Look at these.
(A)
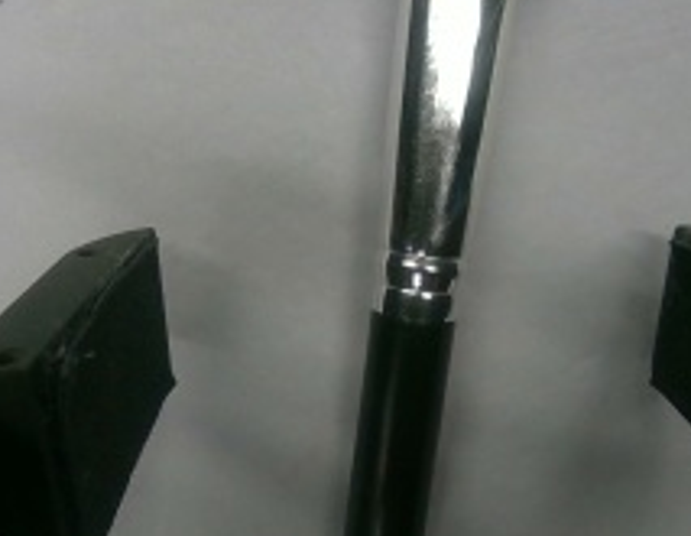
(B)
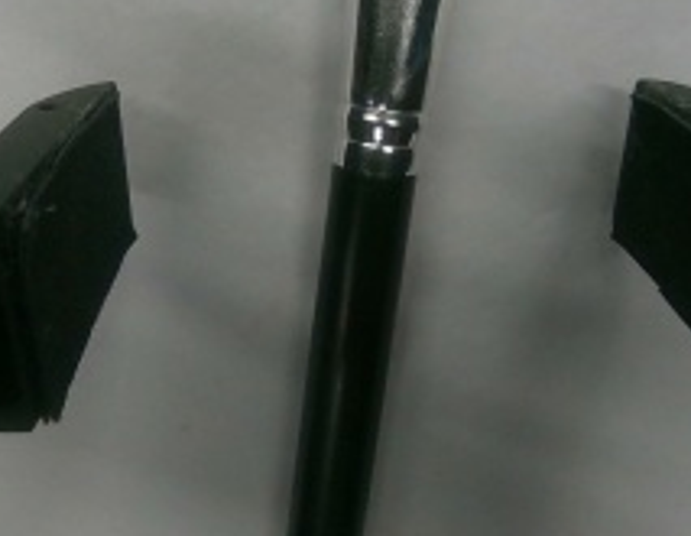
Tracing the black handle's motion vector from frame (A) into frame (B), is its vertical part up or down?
up
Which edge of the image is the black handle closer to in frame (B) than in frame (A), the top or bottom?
top
